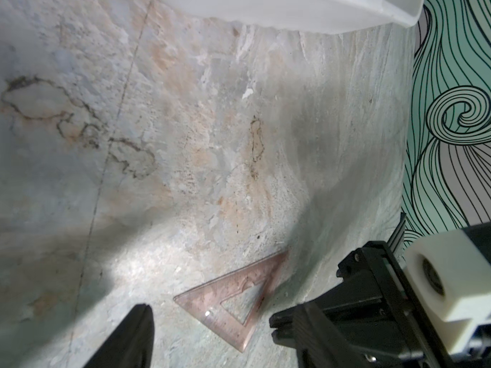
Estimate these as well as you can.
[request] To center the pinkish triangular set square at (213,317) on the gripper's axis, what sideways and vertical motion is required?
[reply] Left: 7 mm; down: 56 mm.
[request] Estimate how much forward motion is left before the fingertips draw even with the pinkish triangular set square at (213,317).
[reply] 38 mm.
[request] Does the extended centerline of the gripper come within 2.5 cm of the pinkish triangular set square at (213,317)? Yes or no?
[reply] No.
